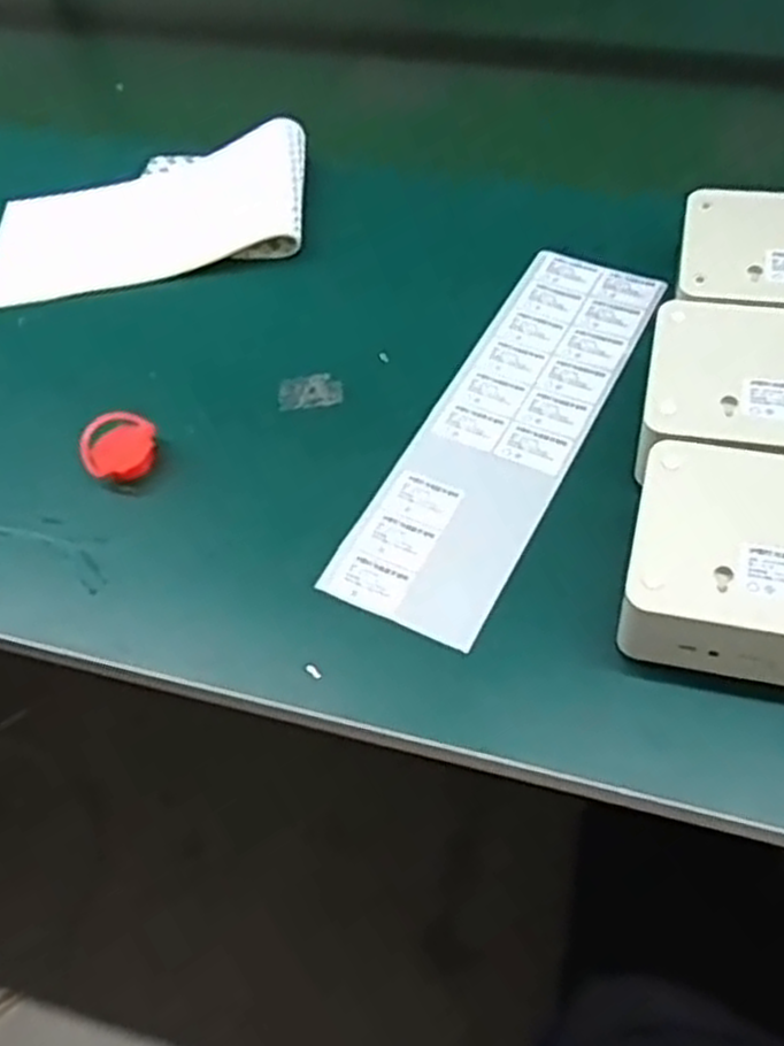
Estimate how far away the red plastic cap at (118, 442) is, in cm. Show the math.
Edges: (79, 447), (157, 447)
Real size ≈ 4.8 cm
Apparent size = 157 - 79 = 78 px
Focal length ≈ 890 px
Depth = focal length × real size / apparent size = 890 × 4.8 / 78 = 54.8 cm
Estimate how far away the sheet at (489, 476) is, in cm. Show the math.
Edges: (585, 260), (387, 621)
Real size ≈ 25.3 cm
Apparent size = √((585 - 387)² + (621 - 260)²) = 412 px
Depth = focal length × real size / apparent size = 890 × 25.3 / 412 = 54.7 cm
